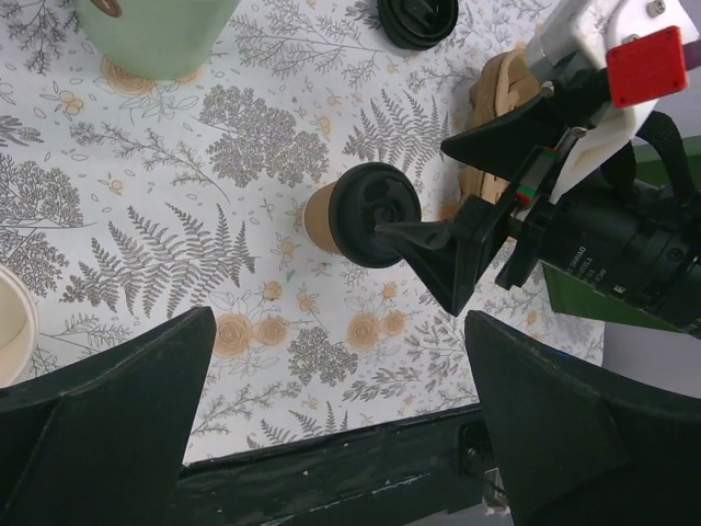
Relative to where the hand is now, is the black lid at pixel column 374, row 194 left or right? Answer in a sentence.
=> From the hand's current position, the black lid at pixel column 374, row 194 is to the right.
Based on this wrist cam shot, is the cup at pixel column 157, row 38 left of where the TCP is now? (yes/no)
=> yes
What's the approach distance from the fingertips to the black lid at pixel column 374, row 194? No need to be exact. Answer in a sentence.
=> Ignoring sideways offset, the black lid at pixel column 374, row 194 is ahead of the fingertips along the gripper's pointing direction by 7in.
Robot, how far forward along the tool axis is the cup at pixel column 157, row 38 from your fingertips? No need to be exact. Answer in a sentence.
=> Ignoring sideways offset, the cup at pixel column 157, row 38 is ahead of the fingertips along the gripper's pointing direction by 9in.
